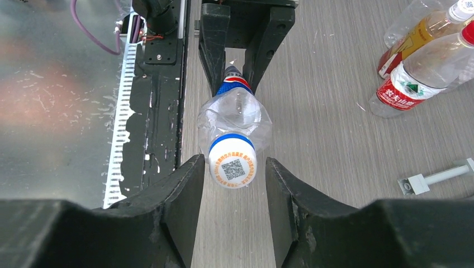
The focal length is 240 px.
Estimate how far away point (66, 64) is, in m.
0.53
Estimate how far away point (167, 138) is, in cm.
48.3
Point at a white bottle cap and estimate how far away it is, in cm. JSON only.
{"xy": [459, 11], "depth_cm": 36.4}
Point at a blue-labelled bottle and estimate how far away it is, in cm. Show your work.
Pixel: (234, 122)
Opposite edges: (199, 113), (268, 143)
Span in the image = √((268 − 199)² + (143 − 113)²) = 75 px
Physical span ≈ 6.2 cm
Distance = focal length × physical span / span in the image = 240 × 6.2 / 75 = 19.8 cm
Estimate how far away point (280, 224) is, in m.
0.09
